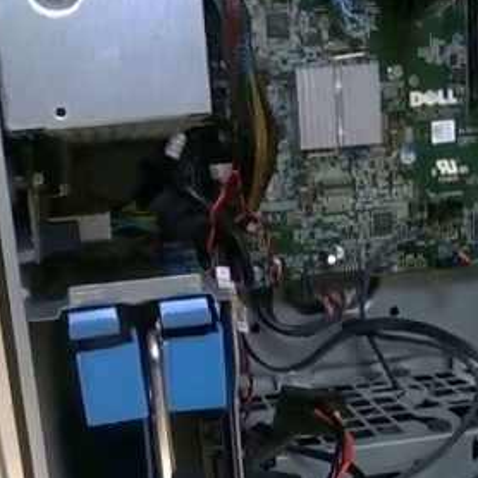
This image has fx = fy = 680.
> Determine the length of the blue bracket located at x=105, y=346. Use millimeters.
41 millimeters
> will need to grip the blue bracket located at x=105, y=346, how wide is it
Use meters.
0.021 meters
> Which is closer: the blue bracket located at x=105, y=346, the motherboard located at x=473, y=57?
the blue bracket
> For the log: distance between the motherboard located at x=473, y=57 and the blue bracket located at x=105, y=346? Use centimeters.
26.2 centimeters
